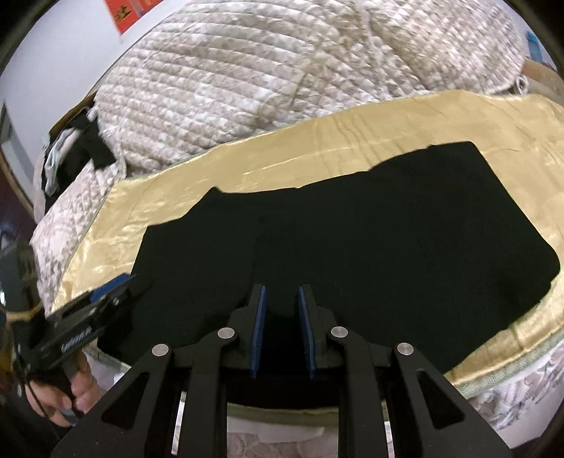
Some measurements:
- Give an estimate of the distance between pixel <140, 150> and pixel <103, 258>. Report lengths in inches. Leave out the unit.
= 13.9
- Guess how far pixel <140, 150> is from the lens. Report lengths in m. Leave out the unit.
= 0.505
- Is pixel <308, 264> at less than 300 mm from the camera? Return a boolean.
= true
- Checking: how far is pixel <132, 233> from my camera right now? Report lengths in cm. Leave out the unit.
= 35.8
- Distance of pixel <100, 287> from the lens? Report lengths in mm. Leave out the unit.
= 173
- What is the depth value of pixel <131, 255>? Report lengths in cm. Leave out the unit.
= 29.5
